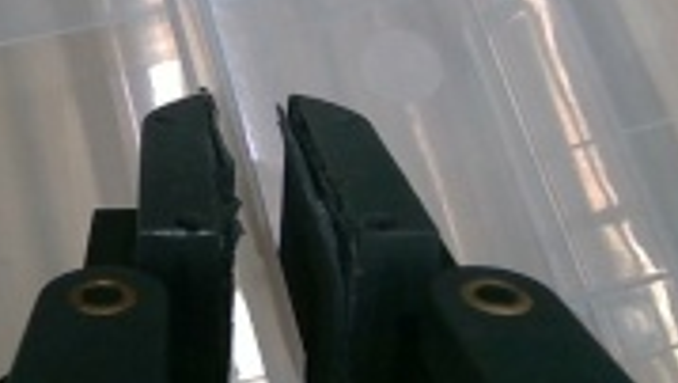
The z-distance from the camera to the point at <524, 309> is 7.4 centimeters.
Relative to the camera, the point at <532, 176> sits at a depth of 32.3 centimeters.
Relative to the camera, the point at <585, 187> sits at a depth of 33.2 centimeters.
Of the point at <566, 70> and the point at <354, 161>, the one farther from the camera is the point at <566, 70>.
The distance from the point at <585, 187> to the point at <524, 309> is 26.8 centimeters.
A straight line from the point at <354, 161> to the point at <532, 176> would be 24.2 centimeters long.
The distance between the camera and the point at <490, 119> comes out to 32.4 centimeters.
